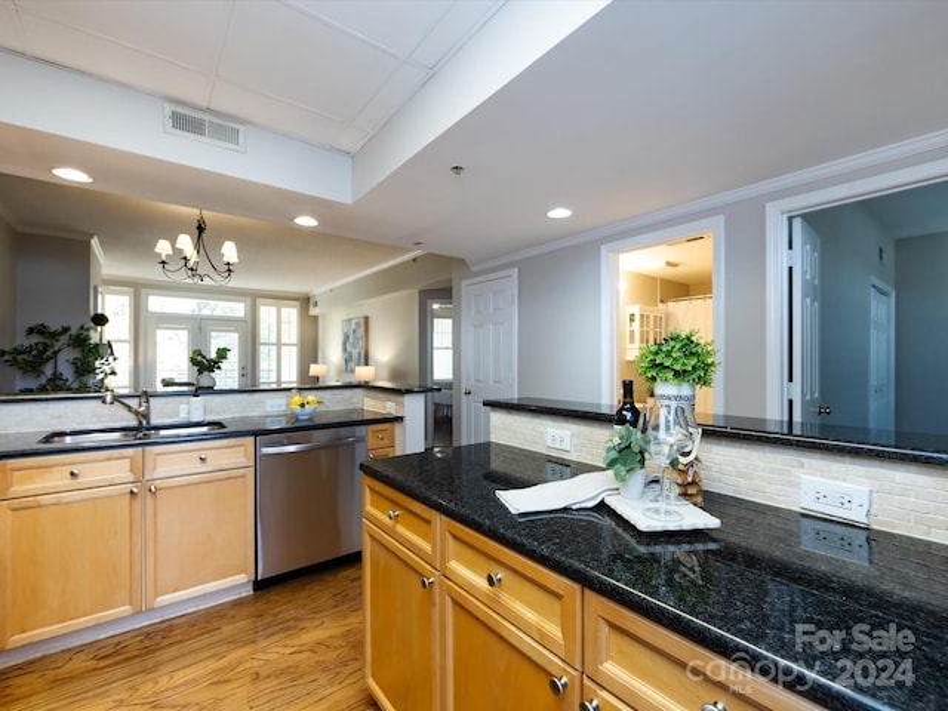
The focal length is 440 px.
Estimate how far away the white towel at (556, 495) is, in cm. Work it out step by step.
Edge pixels: (504, 506), (618, 483)
Real span ≈ 31.6 cm
Span in pixels = √((618 − 504)² + (506 − 483)²) = 116 px
Distance = focal length × real span ÷ span in pixels = 440 × 31.6 ÷ 116 = 119.9 cm
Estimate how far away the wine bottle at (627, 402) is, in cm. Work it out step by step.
Edge pixels: (631, 379), (623, 426)
Real span ≈ 15.0 cm
Span in pixels = √((631 − 623)² + (426 − 379)²) = 48 px
Distance = focal length × real span ÷ span in pixels = 440 × 15.0 ÷ 48 = 137.5 cm
